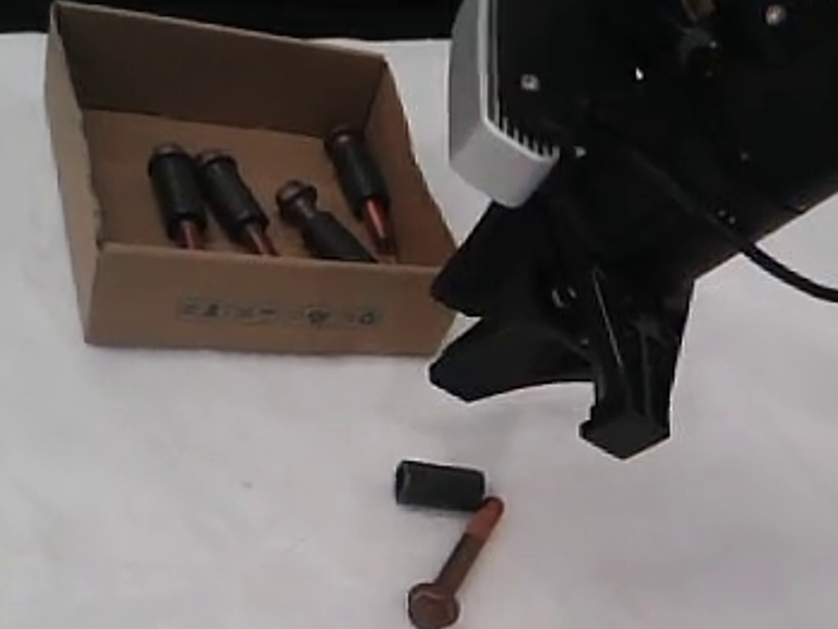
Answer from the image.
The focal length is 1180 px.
Please tell me whether the cardboard box or the brown bolt at pixel (431, 601) is farther from the camera. Answer in a sentence.
When the cardboard box and the brown bolt at pixel (431, 601) are compared by camera distance, the farther is the cardboard box.
Set the gripper width for the cardboard box: how wide is it? Answer in a sentence.
The real-world width of the cardboard box is close to 15.2 cm.
How much is the distance from the brown bolt at pixel (431, 601) to the cardboard box at pixel (133, 80)? Answer in a sentence.
Taking depth into account, the brown bolt at pixel (431, 601) and the cardboard box at pixel (133, 80) are 27.6 cm apart.
